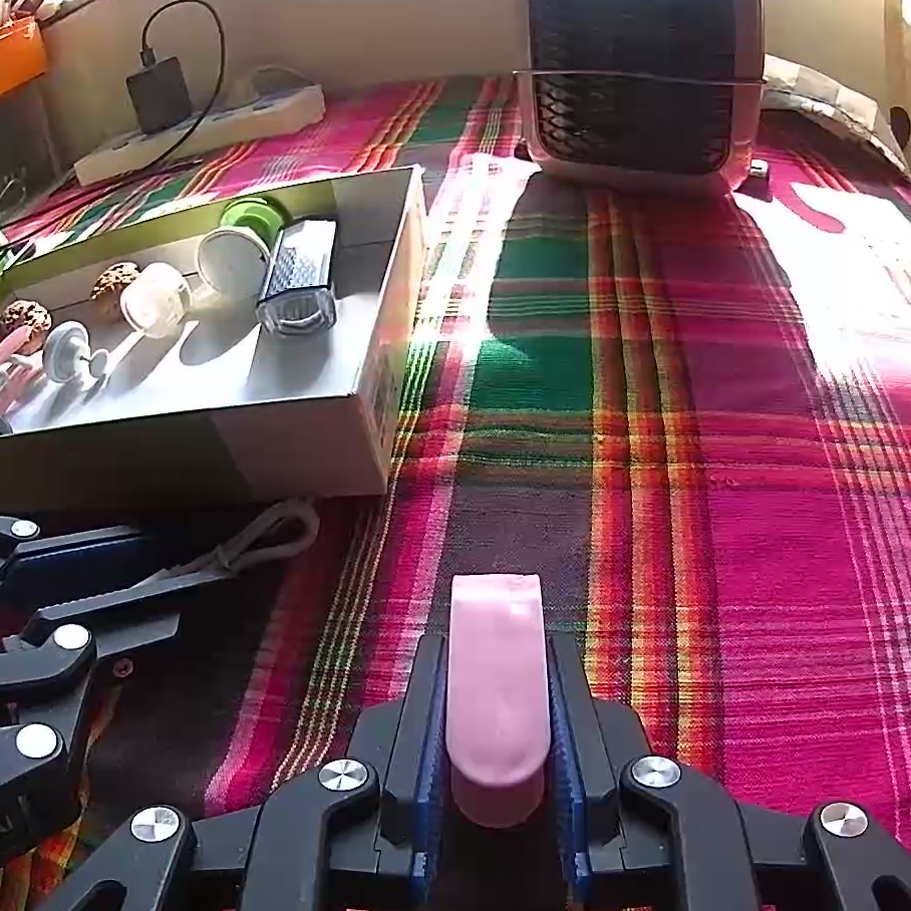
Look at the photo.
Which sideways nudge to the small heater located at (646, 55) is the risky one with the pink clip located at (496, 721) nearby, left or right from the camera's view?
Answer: Left
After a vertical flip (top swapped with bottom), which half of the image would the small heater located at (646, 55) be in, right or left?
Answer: Right
